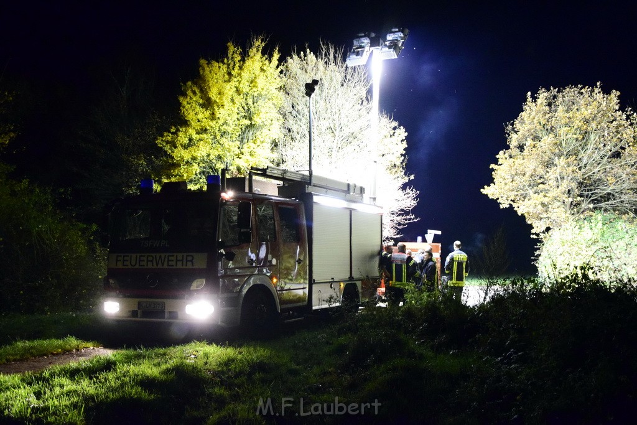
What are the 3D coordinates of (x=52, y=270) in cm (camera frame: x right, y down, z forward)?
(-608, 134, 1290)

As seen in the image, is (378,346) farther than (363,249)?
No

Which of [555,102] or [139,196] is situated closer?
[139,196]

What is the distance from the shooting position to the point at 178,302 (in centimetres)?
810

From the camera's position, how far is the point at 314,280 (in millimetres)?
10539

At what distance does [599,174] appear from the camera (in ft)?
81.3

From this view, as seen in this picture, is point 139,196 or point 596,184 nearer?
point 139,196

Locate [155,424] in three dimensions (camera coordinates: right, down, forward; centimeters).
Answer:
(-150, 195, 521)

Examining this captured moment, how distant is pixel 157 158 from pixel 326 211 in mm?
13253

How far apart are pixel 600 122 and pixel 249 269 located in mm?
21942

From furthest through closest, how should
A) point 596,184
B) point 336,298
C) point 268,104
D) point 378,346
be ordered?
point 596,184 > point 268,104 > point 336,298 > point 378,346

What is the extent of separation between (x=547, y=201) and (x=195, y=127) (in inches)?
623

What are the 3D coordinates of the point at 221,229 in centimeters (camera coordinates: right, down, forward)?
(-141, 25, 826)

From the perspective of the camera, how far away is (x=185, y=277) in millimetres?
8133

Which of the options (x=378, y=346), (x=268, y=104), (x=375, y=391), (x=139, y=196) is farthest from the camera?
(x=268, y=104)

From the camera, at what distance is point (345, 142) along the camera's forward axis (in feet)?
78.0

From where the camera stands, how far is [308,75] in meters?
24.4

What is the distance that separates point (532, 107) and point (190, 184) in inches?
652

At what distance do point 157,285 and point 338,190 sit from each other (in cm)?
498

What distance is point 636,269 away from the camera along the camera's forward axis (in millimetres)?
15000

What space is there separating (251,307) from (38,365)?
304 cm

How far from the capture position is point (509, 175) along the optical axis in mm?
27375

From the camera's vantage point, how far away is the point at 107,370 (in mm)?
6695
